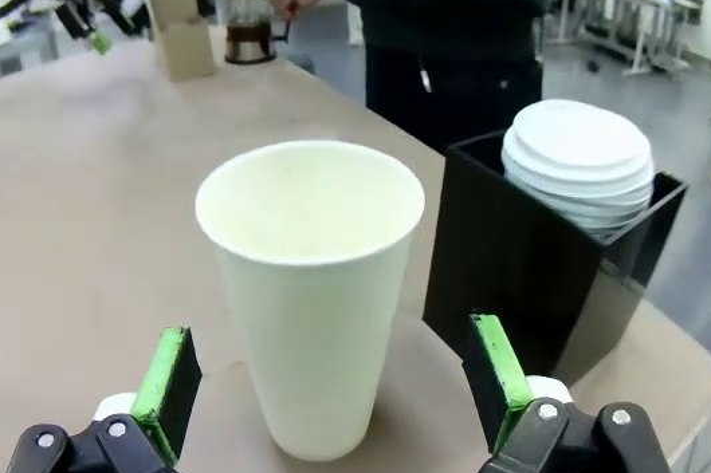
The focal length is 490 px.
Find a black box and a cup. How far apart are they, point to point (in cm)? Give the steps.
Black box: at (564, 290), depth ≈ 21.7 cm
Cup: at (310, 223), depth ≈ 23.6 cm
Difference in the image plane ≈ 12.8 cm
Depth difference = 23.6 - 21.7 = 1.9 cm
Total distance = sqrt(difference in the image plane^2 + depth difference^2) = sqrt(12.8^2 + 1.9^2) = 12.9 cm
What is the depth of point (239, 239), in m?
0.21
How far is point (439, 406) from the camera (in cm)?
28.4
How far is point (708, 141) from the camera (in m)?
2.60
